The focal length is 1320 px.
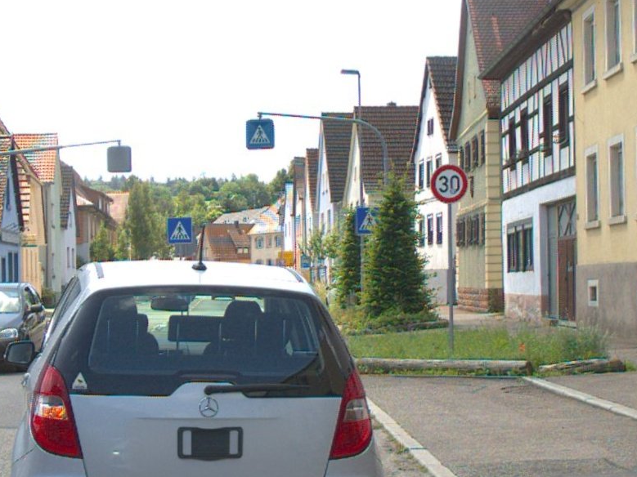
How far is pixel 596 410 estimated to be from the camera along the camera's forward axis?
47.2 feet

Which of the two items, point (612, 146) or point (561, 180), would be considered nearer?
point (612, 146)

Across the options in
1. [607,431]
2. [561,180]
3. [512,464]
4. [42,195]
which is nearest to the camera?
[512,464]

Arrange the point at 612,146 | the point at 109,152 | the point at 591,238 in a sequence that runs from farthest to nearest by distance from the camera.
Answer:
the point at 109,152
the point at 591,238
the point at 612,146

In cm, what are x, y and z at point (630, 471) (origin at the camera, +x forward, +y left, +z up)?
(1008, -234, -168)

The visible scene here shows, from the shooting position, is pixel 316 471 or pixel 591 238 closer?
pixel 316 471

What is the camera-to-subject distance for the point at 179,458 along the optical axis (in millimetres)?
5778

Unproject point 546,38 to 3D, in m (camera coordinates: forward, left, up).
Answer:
(33.65, -5.68, 4.75)

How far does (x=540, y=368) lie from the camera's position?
1914 cm

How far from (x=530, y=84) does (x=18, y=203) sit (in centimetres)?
2589

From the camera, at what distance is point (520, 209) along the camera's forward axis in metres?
37.9

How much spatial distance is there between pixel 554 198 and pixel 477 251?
534 inches

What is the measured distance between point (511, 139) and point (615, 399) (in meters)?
25.0

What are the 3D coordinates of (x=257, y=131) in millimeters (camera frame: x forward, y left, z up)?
(39635, 1835, 3052)

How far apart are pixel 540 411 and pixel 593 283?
49.9 ft

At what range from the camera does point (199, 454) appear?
224 inches

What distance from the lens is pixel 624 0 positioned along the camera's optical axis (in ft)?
86.8

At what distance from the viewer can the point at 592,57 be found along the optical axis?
2974 cm

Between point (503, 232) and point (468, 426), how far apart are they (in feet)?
90.5

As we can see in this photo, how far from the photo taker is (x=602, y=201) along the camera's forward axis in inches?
1121

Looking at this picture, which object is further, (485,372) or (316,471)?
(485,372)

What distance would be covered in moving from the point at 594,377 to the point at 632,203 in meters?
9.03

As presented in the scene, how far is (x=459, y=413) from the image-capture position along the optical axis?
14.7 metres
